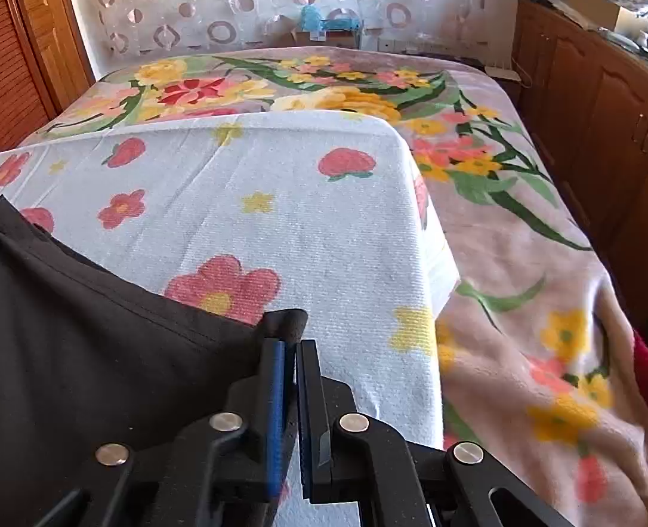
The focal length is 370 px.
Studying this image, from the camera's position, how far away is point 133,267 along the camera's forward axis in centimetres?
17.1

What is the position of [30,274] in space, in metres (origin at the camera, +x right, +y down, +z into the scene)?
(-0.148, 0.005, 0.148)

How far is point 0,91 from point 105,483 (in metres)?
1.266

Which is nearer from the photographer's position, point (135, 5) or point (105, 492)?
point (105, 492)

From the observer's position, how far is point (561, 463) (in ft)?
0.982

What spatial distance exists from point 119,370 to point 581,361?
18.93 inches

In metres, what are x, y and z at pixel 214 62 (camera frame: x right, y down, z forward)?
(-0.339, -0.648, 1.053)

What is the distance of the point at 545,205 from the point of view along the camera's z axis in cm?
57.5

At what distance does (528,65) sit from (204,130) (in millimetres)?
1705

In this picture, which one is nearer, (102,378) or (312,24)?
(102,378)

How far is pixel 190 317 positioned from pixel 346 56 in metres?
1.137

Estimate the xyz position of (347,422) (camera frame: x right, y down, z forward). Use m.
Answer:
(0.005, 0.034, 0.075)

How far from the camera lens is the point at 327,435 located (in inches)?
2.91

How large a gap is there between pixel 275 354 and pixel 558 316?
461 millimetres

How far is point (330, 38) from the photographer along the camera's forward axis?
143.1 centimetres

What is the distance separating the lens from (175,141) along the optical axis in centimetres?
24.3

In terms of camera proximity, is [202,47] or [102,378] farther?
[202,47]

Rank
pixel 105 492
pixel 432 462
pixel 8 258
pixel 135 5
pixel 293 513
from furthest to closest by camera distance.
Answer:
pixel 135 5, pixel 8 258, pixel 293 513, pixel 432 462, pixel 105 492

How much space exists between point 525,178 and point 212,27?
64.58 inches

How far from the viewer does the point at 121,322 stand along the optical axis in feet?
0.451

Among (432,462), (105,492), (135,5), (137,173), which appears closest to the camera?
(105,492)

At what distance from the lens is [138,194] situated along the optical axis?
0.681 ft

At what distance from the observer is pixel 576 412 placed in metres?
0.321
